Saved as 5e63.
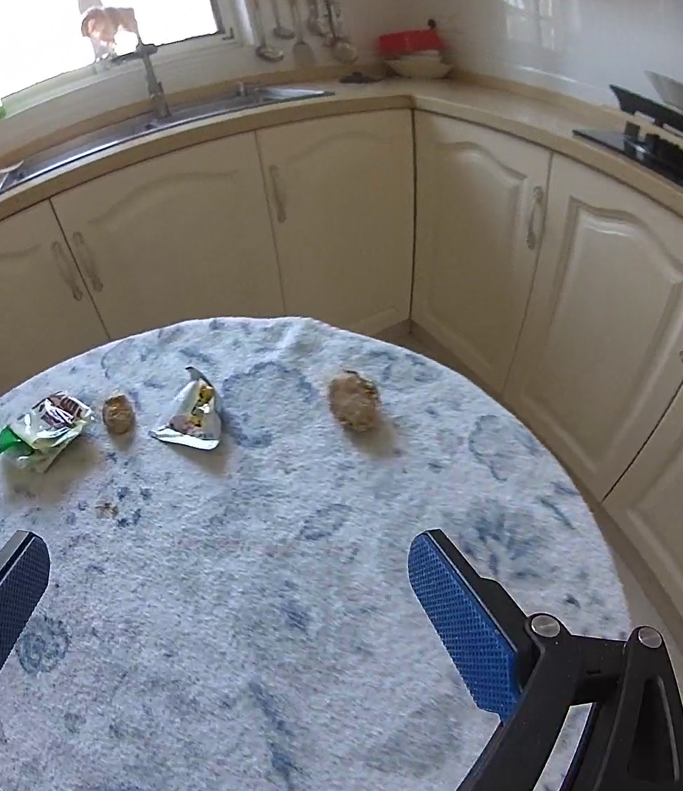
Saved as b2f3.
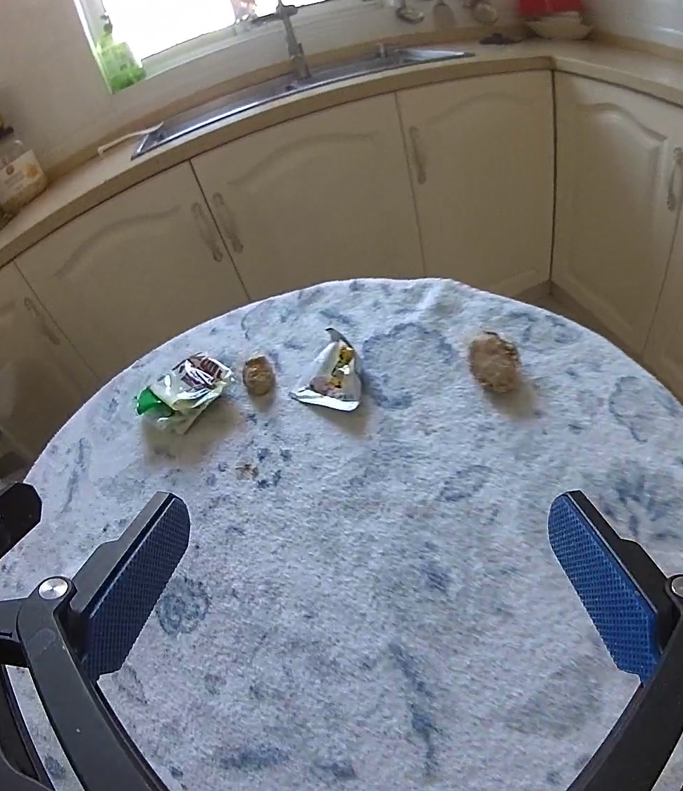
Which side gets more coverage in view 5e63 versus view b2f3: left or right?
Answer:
Right
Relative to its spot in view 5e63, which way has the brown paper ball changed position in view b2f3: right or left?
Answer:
Right
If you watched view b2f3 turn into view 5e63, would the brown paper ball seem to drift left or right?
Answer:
Left
